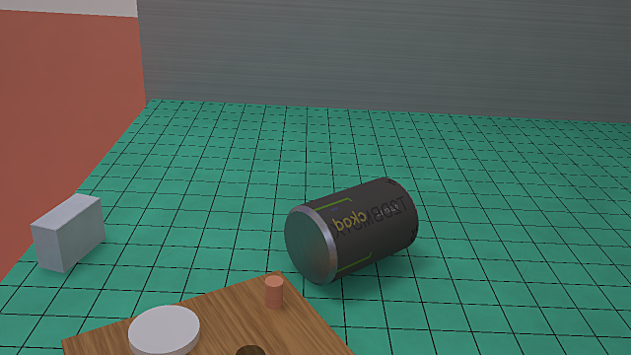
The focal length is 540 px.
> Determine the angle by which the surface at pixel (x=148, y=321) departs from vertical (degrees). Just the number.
90
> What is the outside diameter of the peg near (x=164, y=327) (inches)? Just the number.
2.0
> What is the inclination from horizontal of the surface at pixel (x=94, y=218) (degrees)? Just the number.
90
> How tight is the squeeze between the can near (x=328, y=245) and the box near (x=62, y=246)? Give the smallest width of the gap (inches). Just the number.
7.0
